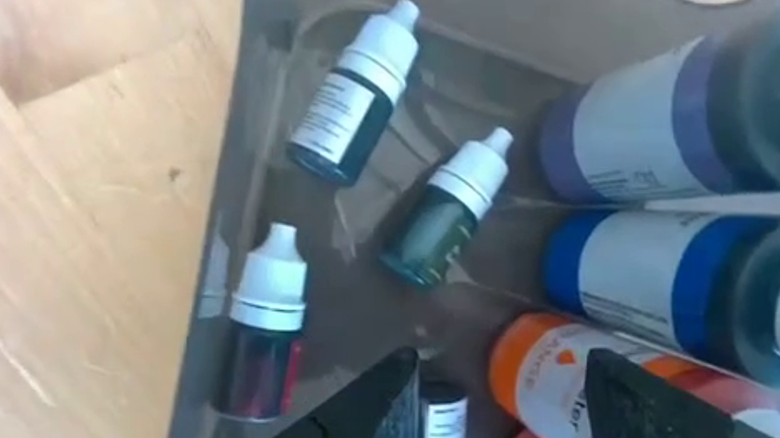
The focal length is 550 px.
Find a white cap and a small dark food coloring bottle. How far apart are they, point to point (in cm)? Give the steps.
White cap: pixel (270, 297), depth: about 13.1 cm
Small dark food coloring bottle: pixel (250, 398), depth: about 13.2 cm
Gap in the image plane: about 2.5 cm
Depth gap = 13.2 - 13.1 = 0.1 cm
Straight-line distance = sqrt(gap in the image plane^2 + depth gap^2) = sqrt(2.5^2 + 0.1^2) = 2.5 cm
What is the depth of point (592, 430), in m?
0.101
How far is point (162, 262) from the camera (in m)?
0.141
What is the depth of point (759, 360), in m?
0.104
